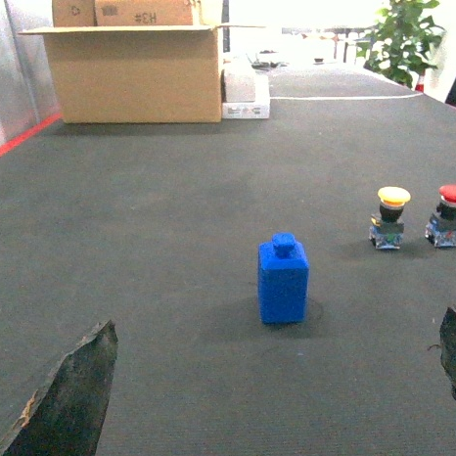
I'm about to grab the blue bin at pixel <283, 263>. How wide is it? I need it in centimetres.
=> around 4.7cm
Find the distance between the blue bin at pixel <283, 263> and the camera. I need it in centimetres.
=> around 38.1cm
The blue bin at pixel <283, 263>, length end to end? I need it in centimetres.
=> around 9.4cm
